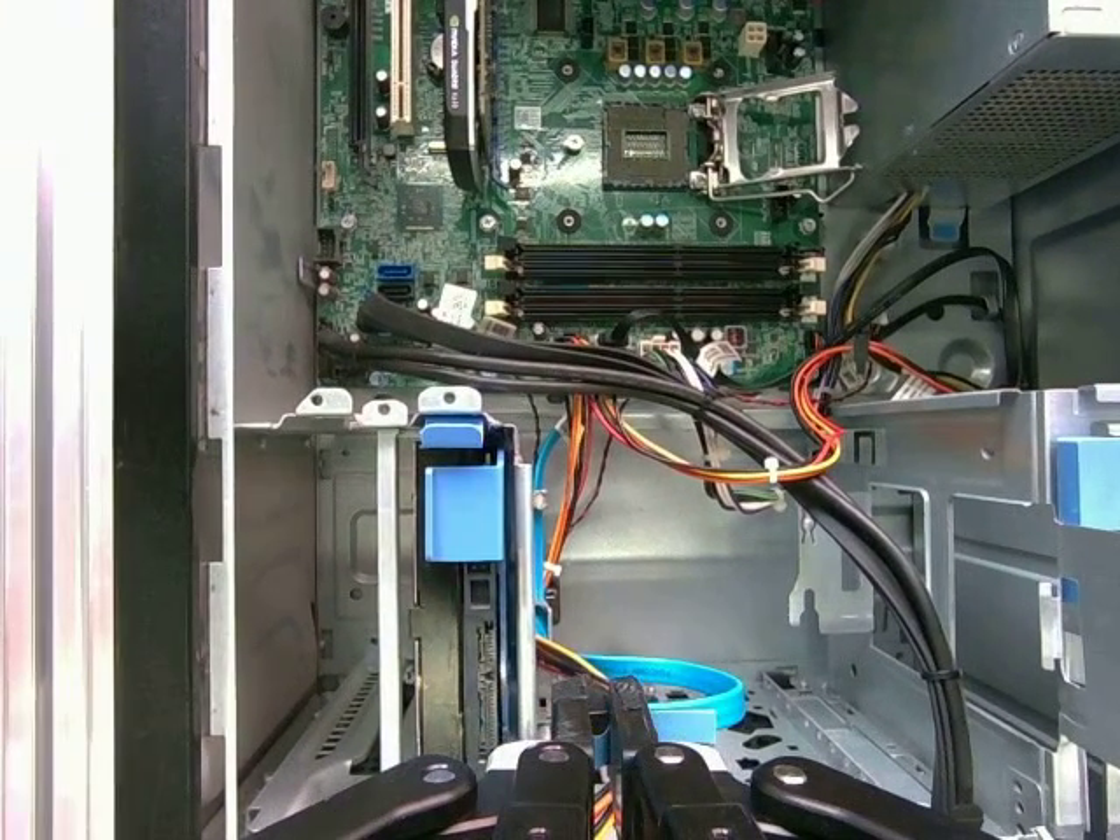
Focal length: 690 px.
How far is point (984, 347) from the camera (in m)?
0.354
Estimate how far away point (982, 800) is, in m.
0.224
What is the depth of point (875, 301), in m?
0.330
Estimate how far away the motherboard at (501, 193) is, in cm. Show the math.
True span: about 22.8 cm
Edge pixels: (317, 193), (797, 193)
Apparent span = 797 - 317 = 480 px
Distance = focal length * true span / apparent span = 690 * 22.8 / 480 = 32.8 cm
